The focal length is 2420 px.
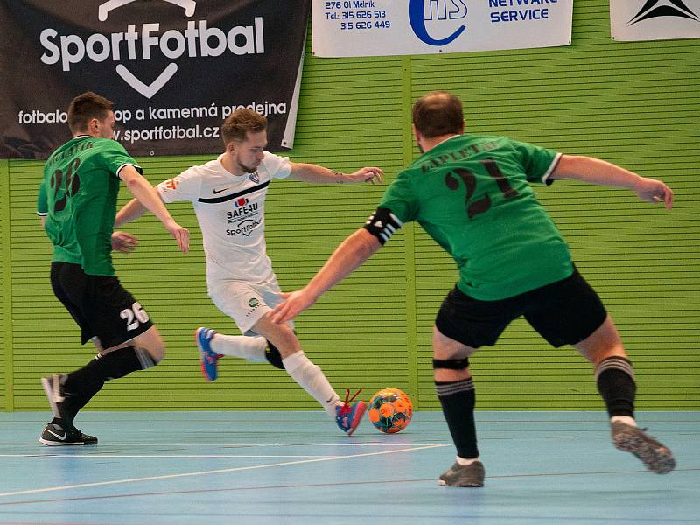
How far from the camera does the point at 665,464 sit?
9.16 metres

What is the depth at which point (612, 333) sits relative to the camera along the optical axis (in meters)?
10.3

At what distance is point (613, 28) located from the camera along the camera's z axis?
1986 cm

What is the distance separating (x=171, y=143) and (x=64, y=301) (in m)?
5.72

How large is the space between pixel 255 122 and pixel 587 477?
5.09 meters

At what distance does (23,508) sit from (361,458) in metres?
3.95

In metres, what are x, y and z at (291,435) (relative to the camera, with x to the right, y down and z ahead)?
(-0.40, 1.19, 16.66)

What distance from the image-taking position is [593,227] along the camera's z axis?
20031 millimetres

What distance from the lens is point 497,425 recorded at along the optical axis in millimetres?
17562

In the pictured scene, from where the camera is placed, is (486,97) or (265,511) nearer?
(265,511)

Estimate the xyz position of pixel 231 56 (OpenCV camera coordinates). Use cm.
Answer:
(-104, -181, 2120)

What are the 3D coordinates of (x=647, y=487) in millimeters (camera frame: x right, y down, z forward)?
(1252, 947, 10172)

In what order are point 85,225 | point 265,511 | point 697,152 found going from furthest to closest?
point 697,152 → point 85,225 → point 265,511

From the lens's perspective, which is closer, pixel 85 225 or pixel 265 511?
pixel 265 511

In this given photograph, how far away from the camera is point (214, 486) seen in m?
11.1

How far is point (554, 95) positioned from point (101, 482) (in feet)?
31.2

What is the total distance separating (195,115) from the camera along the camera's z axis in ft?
70.3

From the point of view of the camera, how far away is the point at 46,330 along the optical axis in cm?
2241

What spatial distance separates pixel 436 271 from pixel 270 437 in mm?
4717

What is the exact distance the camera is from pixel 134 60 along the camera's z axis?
2173cm

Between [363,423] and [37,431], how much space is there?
250 centimetres

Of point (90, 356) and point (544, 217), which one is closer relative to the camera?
point (544, 217)

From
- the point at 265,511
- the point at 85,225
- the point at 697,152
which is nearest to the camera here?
the point at 265,511
